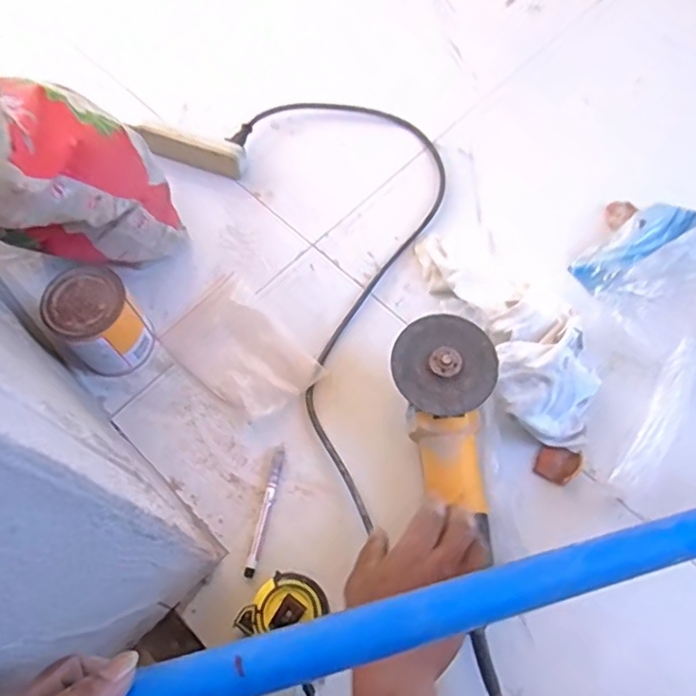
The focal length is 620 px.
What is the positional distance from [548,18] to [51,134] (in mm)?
741

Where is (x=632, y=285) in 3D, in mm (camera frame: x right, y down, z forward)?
(319, -70, 694)

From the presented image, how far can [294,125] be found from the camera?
33.05 inches

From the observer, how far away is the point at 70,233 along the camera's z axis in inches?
25.15

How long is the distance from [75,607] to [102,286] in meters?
0.328

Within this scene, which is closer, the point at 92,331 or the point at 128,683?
the point at 128,683

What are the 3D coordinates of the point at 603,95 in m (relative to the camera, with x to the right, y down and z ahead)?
(0.356, -0.351, 0.861)

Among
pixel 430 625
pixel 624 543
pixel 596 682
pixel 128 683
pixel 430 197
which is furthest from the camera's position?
pixel 430 197

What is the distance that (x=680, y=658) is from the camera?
0.575 meters

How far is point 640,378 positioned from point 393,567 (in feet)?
1.244

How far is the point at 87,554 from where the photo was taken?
1.174 ft

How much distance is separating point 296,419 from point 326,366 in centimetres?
7.1

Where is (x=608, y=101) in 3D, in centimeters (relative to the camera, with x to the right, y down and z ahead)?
(36.0, -34.1, 85.5)

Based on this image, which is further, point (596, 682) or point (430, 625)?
point (596, 682)

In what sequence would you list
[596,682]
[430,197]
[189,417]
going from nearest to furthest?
[596,682]
[189,417]
[430,197]

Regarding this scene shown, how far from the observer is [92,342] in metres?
0.620

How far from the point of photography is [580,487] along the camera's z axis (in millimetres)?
628

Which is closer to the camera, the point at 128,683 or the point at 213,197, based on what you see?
the point at 128,683

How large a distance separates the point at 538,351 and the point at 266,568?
13.73 inches

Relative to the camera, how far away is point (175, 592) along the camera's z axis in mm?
566

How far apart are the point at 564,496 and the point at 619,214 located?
36.3 centimetres

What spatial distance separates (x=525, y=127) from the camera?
83.9 centimetres

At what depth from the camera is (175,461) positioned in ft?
2.133
